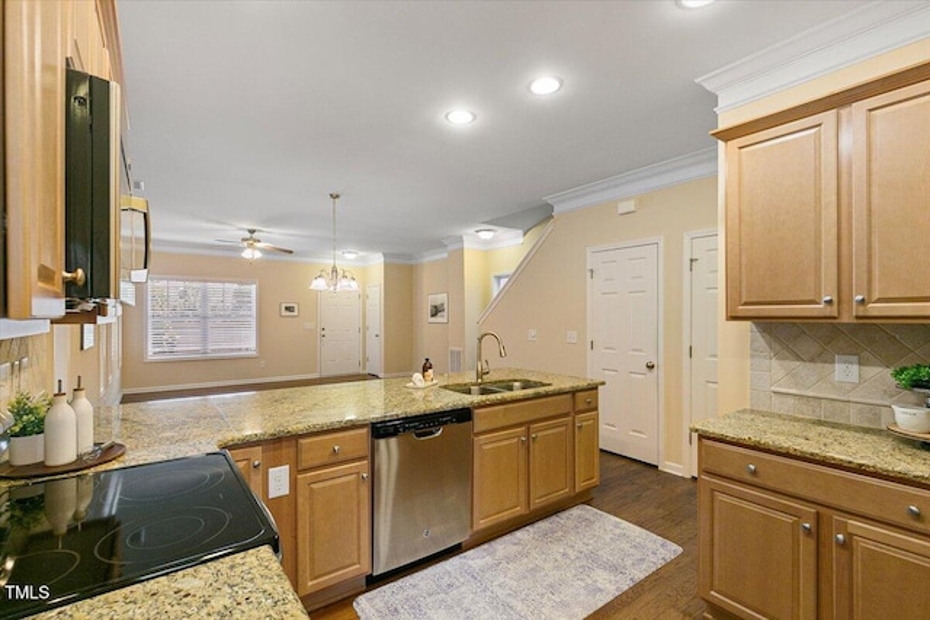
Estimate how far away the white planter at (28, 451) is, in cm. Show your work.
Edge pixels: (8, 449), (44, 449)
Physical size ≈ 10.8 cm
Apparent size = 44 - 8 = 36 px
Focal length ≈ 440 px
Distance from the camera = focal length × physical size / apparent size = 440 × 10.8 / 36 = 132.0 cm
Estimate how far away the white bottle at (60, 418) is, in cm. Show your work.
Edge pixels: (59, 379), (59, 466)
Physical size ≈ 26.6 cm
Apparent size = 466 - 379 = 87 px
Distance from the camera = focal length × physical size / apparent size = 440 × 26.6 / 87 = 134.5 cm
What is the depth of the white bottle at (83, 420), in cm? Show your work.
Edge pixels: (78, 376), (88, 453)
Physical size ≈ 25.6 cm
Apparent size = √((88 - 78)² + (453 - 376)²) = 78 px
Distance from the camera = focal length × physical size / apparent size = 440 × 25.6 / 78 = 144.4 cm
